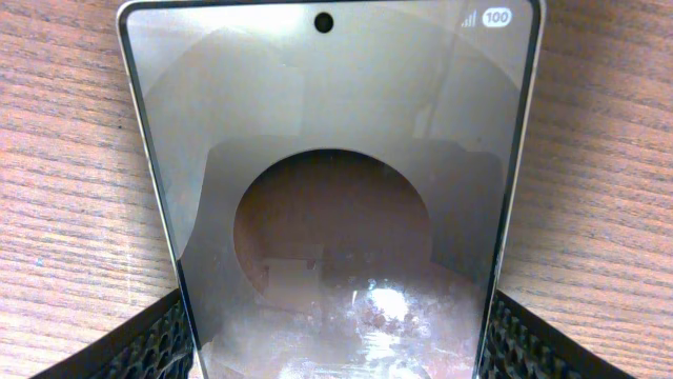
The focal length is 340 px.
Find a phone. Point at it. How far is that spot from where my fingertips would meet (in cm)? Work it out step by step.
Where the fingertips would meet: at (335, 311), depth ≈ 9.5 cm
Phone: at (332, 111), depth ≈ 7.1 cm
Ahead = object depth − fingertip depth = 7.1 − 9.5 = -2.4 cm
Right of the fingertips ≈ 0.0 cm
Down from the fingertips ≈ -5.0 cm
Total distance = √(ahead² + right² + down²) = √((-2.4)² + 0.0² + (-5.0)²) = 5.5 cm
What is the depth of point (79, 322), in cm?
9.9
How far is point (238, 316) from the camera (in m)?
0.09
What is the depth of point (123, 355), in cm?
6.7
